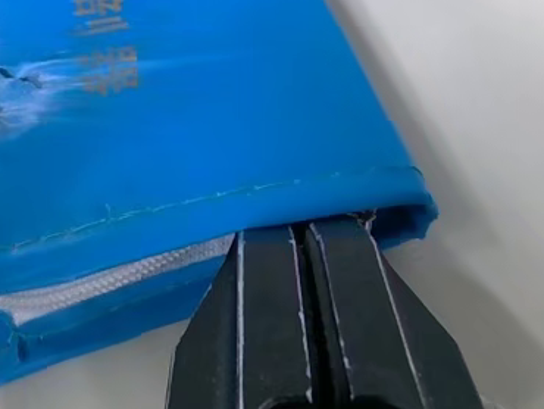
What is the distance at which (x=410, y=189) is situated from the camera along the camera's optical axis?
0.094m

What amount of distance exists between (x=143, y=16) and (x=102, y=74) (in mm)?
18

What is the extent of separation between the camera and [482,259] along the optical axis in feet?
0.347

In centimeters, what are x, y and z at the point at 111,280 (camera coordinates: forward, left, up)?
(9.3, 2.6, -1.2)

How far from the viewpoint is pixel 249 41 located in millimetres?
112

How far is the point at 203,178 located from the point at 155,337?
0.029 m

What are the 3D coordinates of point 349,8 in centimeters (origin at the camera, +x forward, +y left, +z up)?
(13.7, -1.8, 4.7)

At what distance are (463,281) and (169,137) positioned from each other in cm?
5.7

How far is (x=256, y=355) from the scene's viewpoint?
61mm

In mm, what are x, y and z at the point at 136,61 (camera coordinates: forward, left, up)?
(107, 26, 27)

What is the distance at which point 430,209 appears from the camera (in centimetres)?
10.1

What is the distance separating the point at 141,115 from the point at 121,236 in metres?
0.024

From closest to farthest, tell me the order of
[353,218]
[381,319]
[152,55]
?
[381,319]
[353,218]
[152,55]

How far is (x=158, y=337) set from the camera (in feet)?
0.323

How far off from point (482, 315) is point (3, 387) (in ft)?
0.273

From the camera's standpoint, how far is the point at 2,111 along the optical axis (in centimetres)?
9.8

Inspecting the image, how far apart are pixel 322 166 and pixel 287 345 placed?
0.038m

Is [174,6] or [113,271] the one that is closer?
[113,271]

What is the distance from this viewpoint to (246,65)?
10.8 centimetres

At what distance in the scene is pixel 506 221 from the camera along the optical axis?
110mm

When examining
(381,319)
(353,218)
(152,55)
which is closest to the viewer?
(381,319)

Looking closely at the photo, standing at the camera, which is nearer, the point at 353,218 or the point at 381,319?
the point at 381,319
